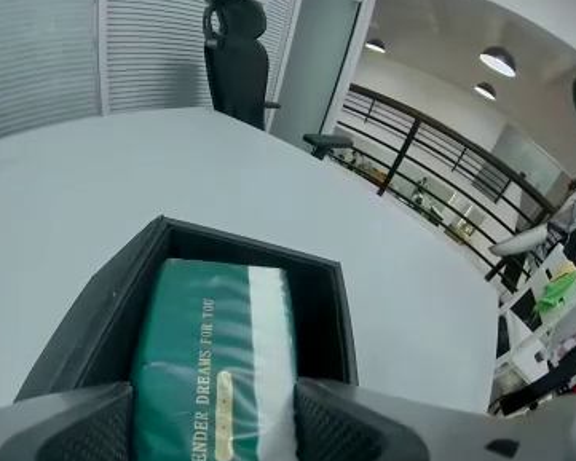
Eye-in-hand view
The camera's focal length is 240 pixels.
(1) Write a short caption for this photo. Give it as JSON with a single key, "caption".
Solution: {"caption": "A gripper reaches for a green and white plastic-wrapped pack in a black box on a white table"}
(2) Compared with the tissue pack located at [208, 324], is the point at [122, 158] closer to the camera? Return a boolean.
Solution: False
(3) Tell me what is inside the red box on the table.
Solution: The box is black; it holds a green and white plastic-wrapped pack.
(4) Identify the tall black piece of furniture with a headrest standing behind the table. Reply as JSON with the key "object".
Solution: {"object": "office chair"}
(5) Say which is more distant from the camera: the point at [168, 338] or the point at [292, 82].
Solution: point at [292, 82]
